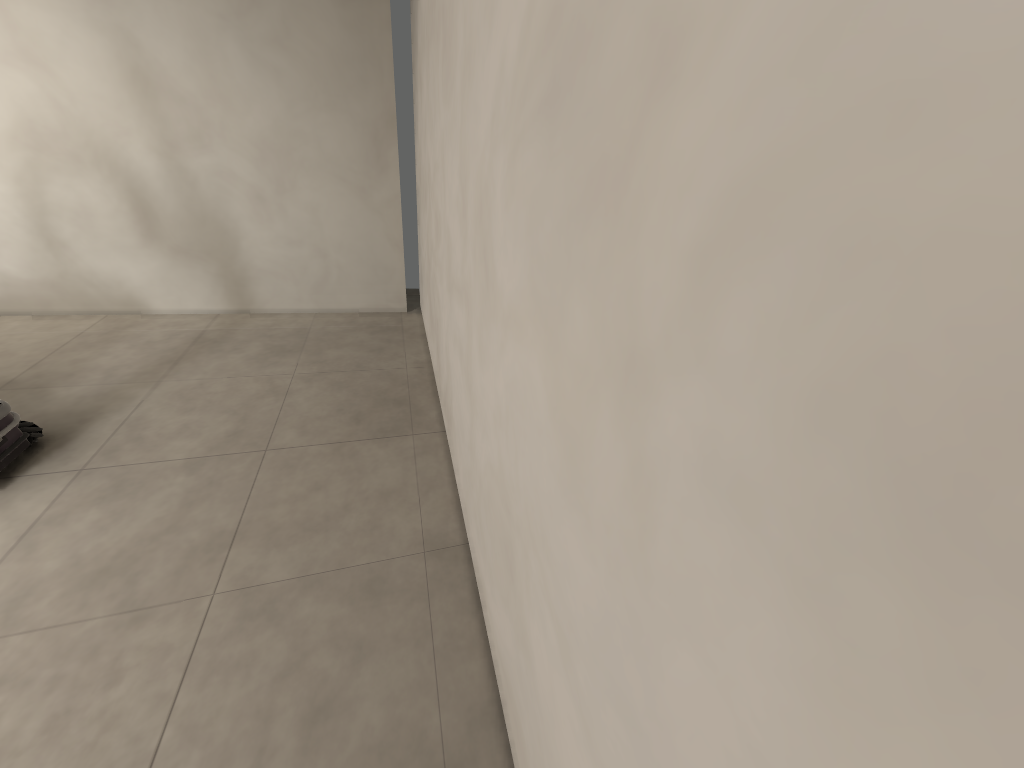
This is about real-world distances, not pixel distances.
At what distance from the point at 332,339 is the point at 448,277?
5.402 feet

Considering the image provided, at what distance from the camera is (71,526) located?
136.1 cm

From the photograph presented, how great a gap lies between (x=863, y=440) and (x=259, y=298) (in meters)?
3.581

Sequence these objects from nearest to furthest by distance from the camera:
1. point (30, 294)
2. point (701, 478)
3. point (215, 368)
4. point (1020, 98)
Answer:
point (1020, 98) < point (701, 478) < point (215, 368) < point (30, 294)

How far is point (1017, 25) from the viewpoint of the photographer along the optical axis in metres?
0.128

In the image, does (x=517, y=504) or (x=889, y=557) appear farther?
(x=517, y=504)

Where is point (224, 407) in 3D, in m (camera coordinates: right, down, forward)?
(-1.595, 0.130, 1.990)

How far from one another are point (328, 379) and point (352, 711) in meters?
1.767

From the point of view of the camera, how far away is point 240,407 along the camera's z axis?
2004 millimetres

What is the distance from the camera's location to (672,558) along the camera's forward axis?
317 millimetres

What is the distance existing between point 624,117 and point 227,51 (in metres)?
3.046

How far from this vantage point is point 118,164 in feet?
7.391

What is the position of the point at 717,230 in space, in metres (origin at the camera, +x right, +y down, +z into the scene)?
(0.144, -0.107, 0.251)

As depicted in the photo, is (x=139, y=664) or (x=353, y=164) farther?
(x=353, y=164)

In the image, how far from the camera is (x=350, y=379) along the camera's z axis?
233.7 cm

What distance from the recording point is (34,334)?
7.758ft

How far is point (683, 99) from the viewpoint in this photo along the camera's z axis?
271 millimetres

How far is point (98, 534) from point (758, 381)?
2.121 m

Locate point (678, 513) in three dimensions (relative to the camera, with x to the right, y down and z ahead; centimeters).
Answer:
(14.2, 11.1, 30.7)

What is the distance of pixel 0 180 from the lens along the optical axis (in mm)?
2152

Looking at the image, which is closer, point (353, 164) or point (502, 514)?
point (502, 514)

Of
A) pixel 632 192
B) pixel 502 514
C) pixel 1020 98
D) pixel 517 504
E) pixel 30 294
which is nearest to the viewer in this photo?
pixel 1020 98

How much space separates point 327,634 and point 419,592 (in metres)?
0.302
